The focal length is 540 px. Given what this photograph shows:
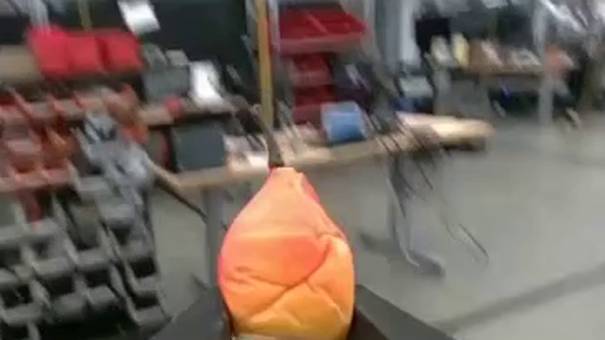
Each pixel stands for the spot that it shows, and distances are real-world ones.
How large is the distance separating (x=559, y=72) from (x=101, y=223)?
539.5 centimetres

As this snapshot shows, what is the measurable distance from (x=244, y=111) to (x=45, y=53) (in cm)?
140.1

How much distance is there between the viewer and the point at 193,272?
3.033 metres

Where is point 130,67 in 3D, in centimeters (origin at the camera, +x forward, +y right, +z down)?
(216.3, -70.6, -41.9)

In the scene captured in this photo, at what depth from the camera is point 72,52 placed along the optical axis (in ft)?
6.658

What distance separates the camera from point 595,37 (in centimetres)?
605.9

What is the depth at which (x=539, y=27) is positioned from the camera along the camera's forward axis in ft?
19.723

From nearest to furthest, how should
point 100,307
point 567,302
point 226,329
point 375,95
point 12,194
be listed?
point 226,329 < point 12,194 < point 100,307 < point 567,302 < point 375,95

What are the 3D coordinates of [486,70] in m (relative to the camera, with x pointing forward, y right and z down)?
(6.021, 1.885, -1.020)

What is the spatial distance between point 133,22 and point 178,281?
273.6 cm

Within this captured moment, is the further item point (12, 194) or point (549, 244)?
point (549, 244)

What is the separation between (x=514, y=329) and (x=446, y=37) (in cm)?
396.6

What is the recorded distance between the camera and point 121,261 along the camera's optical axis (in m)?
2.186

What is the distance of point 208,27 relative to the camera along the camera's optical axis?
501.8 cm

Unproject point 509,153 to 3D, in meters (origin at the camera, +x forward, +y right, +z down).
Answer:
(5.586, 1.988, -0.145)

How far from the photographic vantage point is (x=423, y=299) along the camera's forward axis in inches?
110.31

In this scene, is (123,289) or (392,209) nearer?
(123,289)

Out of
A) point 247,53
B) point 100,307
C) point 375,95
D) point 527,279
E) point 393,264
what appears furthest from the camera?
point 247,53

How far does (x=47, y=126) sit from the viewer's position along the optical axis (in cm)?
203.8

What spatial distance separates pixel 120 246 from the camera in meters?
2.200

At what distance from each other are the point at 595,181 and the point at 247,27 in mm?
3233

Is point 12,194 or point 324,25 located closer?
point 12,194

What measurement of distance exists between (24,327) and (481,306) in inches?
82.77
